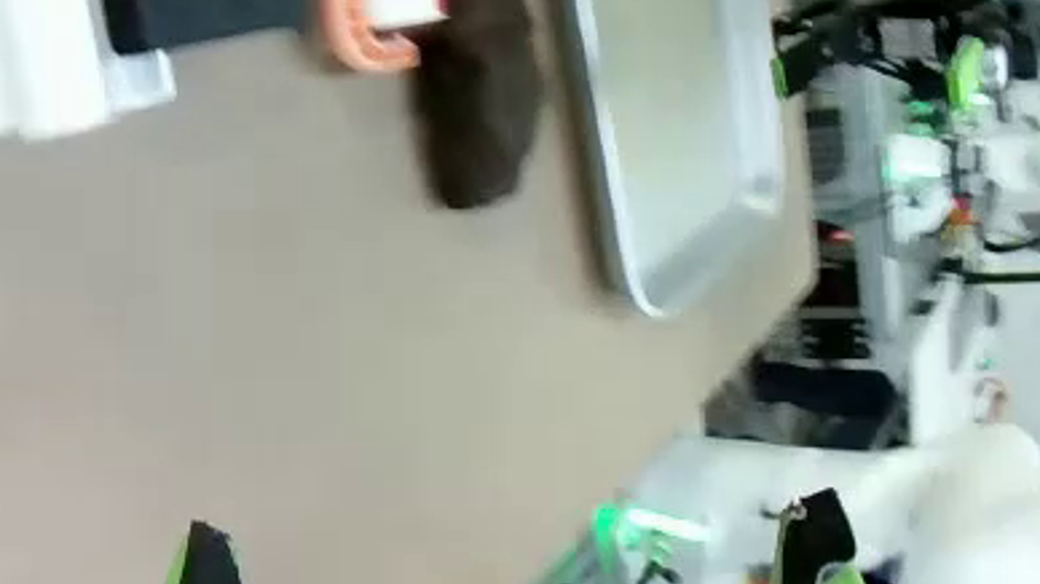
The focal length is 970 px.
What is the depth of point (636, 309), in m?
0.659
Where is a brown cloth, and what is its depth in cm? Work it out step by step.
Location: (475, 81)
Opposite edges: (419, 38), (529, 38)
Span in pixels = 529 − 419 = 110 px
Physical span ≈ 5.5 cm
Depth = focal length × physical span ÷ span in pixels = 970 × 5.5 ÷ 110 = 48.5 cm
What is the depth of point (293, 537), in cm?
41.8
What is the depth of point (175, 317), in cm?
37.4
